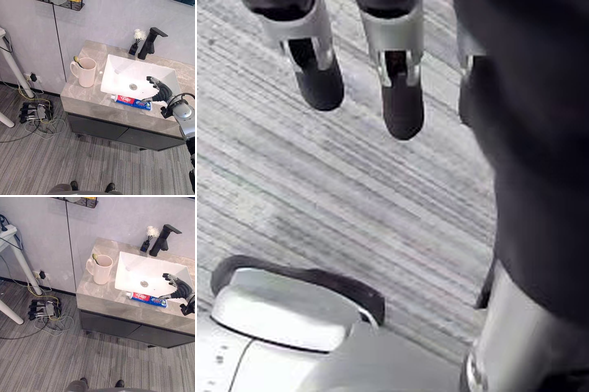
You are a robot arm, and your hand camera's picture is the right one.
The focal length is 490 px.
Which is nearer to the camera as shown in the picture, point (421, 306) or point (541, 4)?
point (541, 4)

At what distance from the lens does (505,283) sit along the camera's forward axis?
0.09 m

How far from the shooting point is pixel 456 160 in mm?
610

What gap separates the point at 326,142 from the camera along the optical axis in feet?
1.95

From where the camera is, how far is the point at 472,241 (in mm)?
612

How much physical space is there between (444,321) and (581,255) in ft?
1.84

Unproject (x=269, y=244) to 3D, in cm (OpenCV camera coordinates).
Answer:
(-13.8, 5.6, 59.0)

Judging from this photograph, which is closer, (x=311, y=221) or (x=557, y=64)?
(x=557, y=64)

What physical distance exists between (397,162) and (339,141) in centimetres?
7.1

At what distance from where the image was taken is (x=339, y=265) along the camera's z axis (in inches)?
23.50

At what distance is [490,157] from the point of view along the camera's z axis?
0.07 meters

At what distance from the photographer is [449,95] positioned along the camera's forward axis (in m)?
0.61

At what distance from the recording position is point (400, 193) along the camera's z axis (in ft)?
1.98

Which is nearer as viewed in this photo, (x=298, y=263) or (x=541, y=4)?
(x=541, y=4)

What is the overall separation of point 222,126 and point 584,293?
0.56 meters

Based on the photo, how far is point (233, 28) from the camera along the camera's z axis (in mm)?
584

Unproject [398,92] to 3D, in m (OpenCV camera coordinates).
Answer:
(0.003, -0.040, 0.192)

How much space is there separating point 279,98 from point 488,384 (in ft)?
1.74

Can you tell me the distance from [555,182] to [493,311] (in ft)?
0.13

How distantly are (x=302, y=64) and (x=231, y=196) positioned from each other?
1.439 ft

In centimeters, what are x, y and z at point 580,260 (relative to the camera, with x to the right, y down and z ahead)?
(2.7, 0.9, 6.9)
